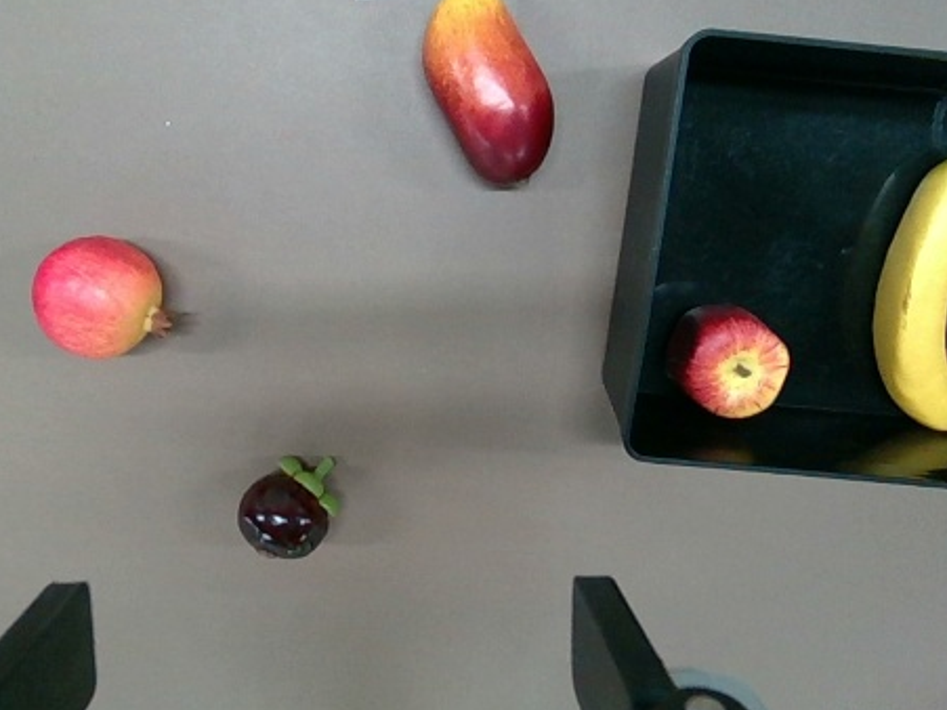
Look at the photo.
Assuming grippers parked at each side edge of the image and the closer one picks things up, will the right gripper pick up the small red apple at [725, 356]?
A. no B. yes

B

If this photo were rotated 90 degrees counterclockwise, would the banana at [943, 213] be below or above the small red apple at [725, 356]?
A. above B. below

A

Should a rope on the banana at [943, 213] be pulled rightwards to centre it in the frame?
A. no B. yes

A

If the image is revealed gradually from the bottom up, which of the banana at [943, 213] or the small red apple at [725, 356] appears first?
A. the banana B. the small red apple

B

